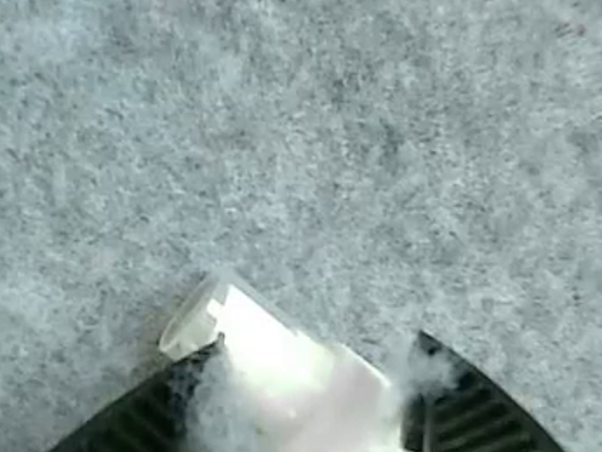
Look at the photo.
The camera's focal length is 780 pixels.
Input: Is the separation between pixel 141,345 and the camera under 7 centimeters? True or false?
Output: False.
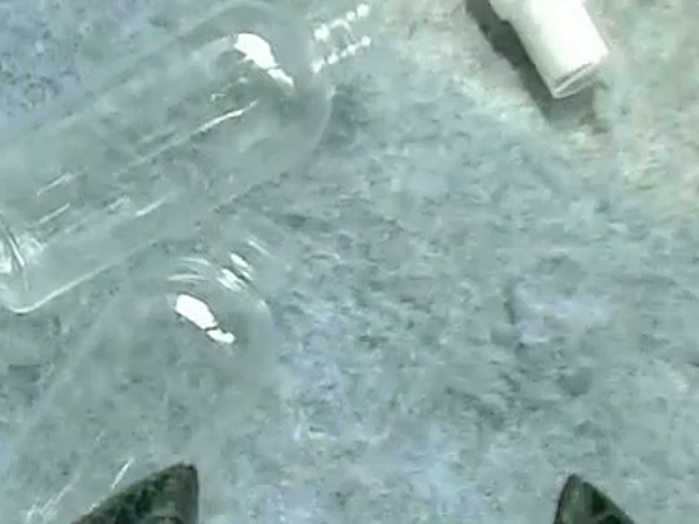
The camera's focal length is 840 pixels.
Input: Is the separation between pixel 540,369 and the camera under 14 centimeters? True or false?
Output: False.
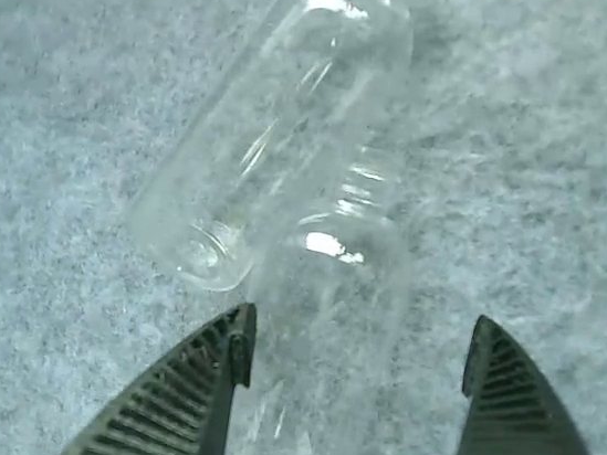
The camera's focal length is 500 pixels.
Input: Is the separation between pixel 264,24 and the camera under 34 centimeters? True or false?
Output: True.
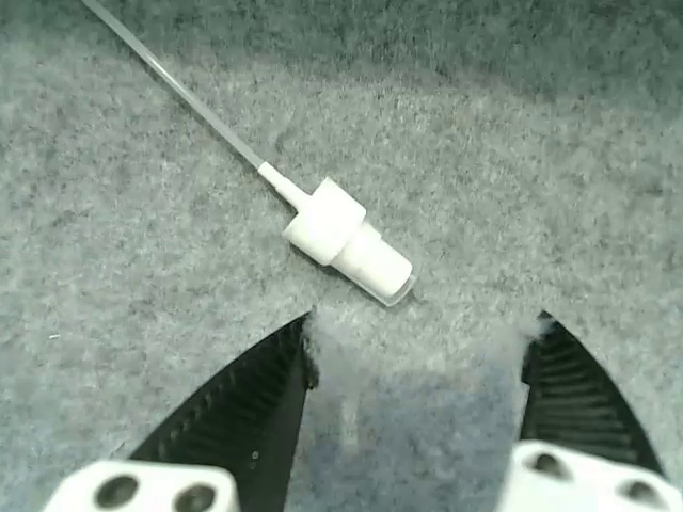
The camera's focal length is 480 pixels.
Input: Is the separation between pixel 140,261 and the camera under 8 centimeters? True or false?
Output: False.
